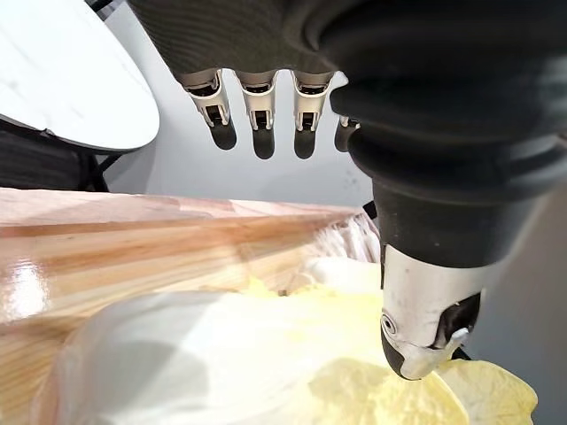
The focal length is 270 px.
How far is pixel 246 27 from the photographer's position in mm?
69

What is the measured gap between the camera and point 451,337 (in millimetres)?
92

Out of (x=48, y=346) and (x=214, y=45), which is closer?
(x=214, y=45)

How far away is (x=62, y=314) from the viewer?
16.2 centimetres

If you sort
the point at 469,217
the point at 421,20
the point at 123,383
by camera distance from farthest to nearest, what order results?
the point at 123,383
the point at 469,217
the point at 421,20

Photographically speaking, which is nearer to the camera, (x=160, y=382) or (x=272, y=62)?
(x=272, y=62)

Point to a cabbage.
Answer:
(267, 372)

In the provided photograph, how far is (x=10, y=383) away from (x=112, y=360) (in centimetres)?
5.6

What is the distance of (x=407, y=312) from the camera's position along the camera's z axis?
0.095 meters

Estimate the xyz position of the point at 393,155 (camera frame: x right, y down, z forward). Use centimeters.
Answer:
(2.4, -1.6, 6.4)

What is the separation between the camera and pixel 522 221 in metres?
0.068

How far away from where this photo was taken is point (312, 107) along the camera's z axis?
15.2cm

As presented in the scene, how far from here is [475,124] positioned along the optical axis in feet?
0.160

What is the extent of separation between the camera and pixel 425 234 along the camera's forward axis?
0.242 feet

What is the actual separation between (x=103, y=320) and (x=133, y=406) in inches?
1.87

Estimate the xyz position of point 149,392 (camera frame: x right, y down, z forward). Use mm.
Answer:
(-66, 80, 125)

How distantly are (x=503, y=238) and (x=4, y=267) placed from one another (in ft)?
0.747
